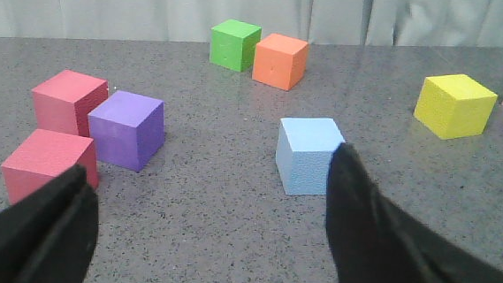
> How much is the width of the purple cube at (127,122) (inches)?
About 3.6 in
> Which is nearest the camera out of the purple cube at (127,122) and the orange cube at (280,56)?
The purple cube
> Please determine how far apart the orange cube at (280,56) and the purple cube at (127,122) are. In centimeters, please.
About 26.8 cm
